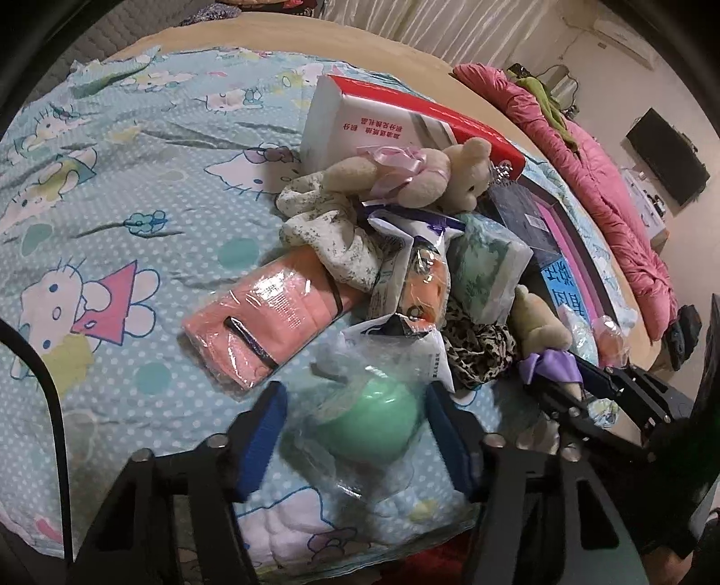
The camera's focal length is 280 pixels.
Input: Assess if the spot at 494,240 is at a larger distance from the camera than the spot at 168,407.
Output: yes
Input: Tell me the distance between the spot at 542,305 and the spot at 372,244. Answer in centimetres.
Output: 12.9 cm
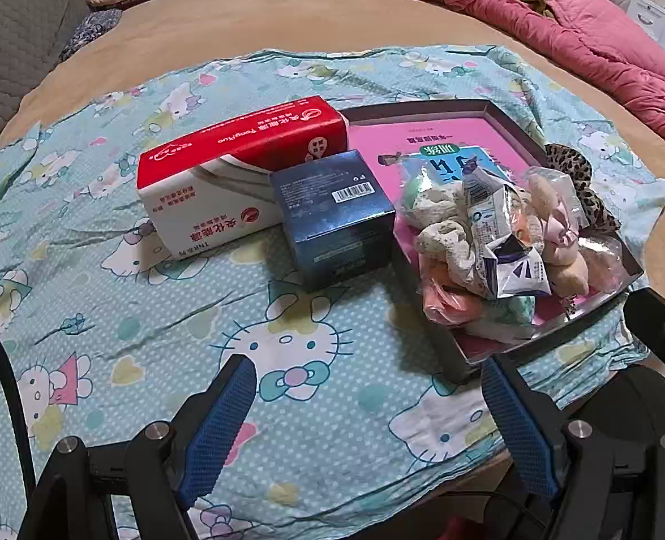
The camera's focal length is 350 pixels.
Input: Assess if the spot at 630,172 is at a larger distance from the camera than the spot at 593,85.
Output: no
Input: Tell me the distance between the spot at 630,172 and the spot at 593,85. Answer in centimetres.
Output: 37.8 cm
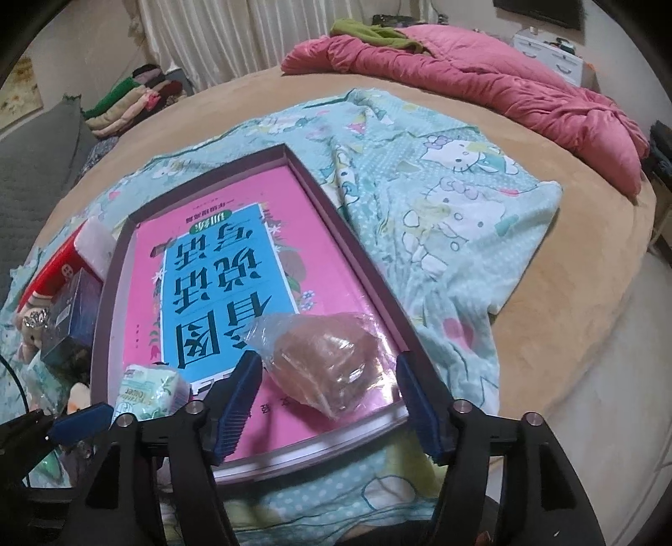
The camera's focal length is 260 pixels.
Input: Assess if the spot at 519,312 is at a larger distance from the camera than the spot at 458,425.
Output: yes
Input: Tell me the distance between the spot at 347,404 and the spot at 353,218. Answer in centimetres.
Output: 13.8 cm
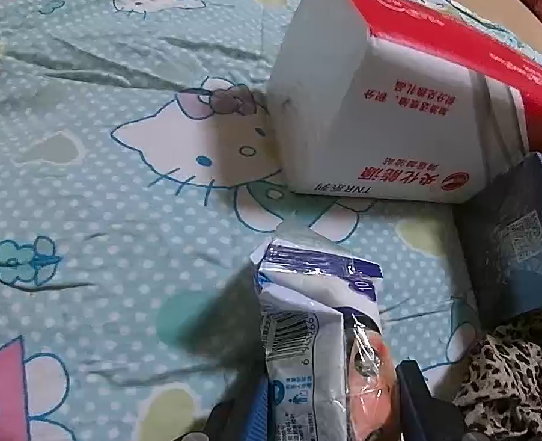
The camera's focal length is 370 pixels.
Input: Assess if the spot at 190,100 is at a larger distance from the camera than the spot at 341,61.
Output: yes
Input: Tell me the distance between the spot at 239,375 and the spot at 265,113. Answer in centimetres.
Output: 13.1 cm
